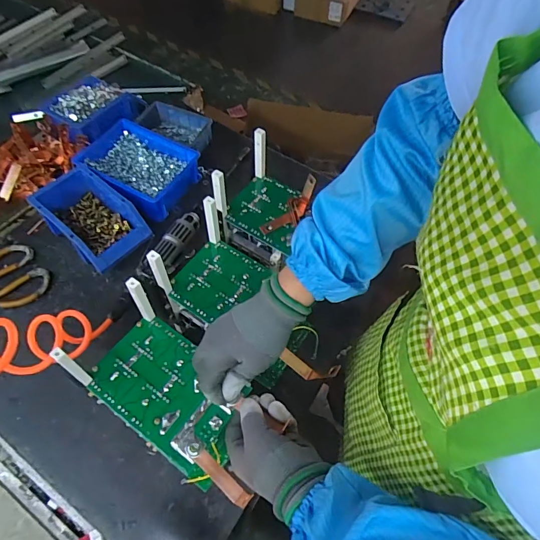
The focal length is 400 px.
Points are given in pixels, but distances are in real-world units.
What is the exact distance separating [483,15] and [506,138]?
0.15 metres

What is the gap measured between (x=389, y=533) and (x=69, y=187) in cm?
70.3

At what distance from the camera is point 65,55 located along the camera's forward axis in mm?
965

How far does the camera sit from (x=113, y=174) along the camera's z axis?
2.513 feet

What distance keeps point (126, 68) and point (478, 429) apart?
1047 mm

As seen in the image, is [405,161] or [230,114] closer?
[405,161]

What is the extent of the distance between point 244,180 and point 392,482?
22.61 inches

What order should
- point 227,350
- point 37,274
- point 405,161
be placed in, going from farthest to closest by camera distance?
point 37,274 → point 227,350 → point 405,161

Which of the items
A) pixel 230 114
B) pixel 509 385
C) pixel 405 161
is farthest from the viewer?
pixel 230 114

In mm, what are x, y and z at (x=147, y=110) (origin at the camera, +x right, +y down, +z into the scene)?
(-261, -338, 845)

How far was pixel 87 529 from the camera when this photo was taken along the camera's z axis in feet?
1.64

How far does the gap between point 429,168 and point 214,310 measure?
0.30 meters

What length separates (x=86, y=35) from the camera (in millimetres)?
1013

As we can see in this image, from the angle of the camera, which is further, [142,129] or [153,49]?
[153,49]

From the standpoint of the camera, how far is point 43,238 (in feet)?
2.34

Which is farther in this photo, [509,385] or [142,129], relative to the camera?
[142,129]

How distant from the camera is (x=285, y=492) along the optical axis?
1.156 ft

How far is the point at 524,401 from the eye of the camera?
0.570 ft

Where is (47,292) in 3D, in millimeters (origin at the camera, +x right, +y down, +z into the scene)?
(-368, 38, 659)

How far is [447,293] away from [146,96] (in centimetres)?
86.2

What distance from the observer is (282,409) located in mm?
438

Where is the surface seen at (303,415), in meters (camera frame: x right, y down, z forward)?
(0.099, 0.435, 1.191)

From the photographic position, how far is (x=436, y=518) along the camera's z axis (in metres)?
0.31
